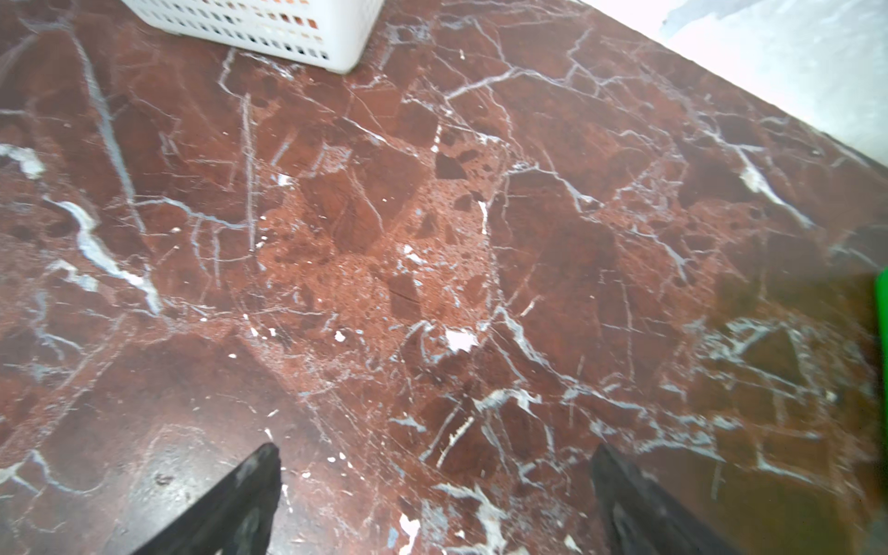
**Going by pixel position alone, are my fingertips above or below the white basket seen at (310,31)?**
below

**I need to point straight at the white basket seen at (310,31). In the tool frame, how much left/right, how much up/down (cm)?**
9.4 centimetres to the left, 14.1 centimetres up

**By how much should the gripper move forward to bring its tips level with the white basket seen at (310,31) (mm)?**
247 millimetres

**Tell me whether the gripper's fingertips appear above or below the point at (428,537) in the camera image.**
above

